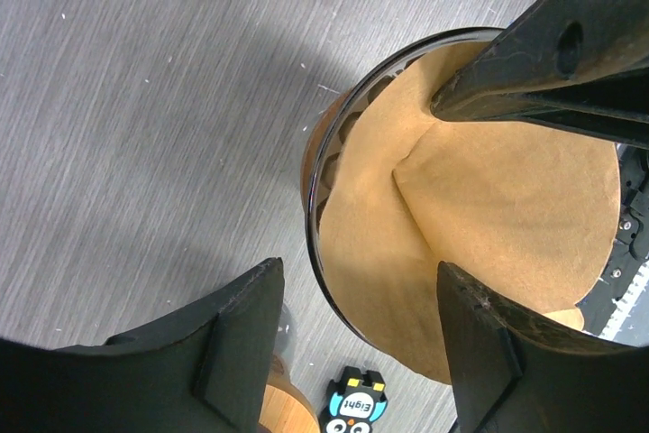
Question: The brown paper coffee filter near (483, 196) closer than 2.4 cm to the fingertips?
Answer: no

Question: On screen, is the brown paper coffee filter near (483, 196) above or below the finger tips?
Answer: above

